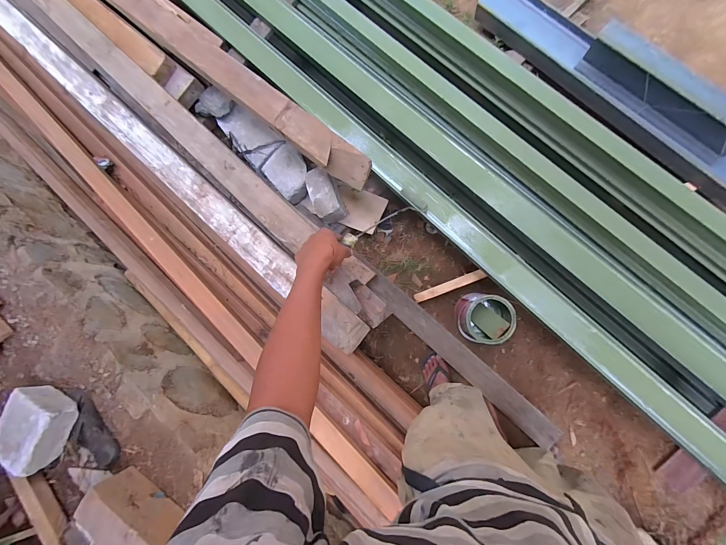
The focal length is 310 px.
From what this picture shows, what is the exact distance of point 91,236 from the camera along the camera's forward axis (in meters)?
1.405

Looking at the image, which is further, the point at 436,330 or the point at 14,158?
the point at 14,158

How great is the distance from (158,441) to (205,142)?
99.1cm

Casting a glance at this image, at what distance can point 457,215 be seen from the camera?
1032 mm

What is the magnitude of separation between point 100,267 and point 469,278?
1.497 meters

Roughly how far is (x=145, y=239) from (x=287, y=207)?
678mm

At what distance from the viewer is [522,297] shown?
3.334 ft

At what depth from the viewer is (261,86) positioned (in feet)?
3.462

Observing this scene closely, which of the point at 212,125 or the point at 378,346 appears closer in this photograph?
the point at 378,346

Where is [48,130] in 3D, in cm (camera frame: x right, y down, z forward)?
(-147.4, -66.5, 146.5)

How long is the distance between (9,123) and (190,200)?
1.427 metres

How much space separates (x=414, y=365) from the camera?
128.0 cm

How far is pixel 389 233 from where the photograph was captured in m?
1.340

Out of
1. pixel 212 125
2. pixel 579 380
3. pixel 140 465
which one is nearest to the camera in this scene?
pixel 140 465

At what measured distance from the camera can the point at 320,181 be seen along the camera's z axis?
1.207 meters

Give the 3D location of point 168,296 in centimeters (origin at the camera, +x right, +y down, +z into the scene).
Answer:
(-78.9, 9.9, 126.8)

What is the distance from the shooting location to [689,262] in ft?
3.177

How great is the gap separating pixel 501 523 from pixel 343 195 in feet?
3.931

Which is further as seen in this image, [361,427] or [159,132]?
[159,132]

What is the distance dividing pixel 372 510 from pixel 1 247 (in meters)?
1.575

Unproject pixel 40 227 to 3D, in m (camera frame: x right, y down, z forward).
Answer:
(-1.305, -0.180, 1.266)

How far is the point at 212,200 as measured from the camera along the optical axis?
1066 mm

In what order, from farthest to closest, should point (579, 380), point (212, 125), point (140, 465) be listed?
point (212, 125)
point (579, 380)
point (140, 465)
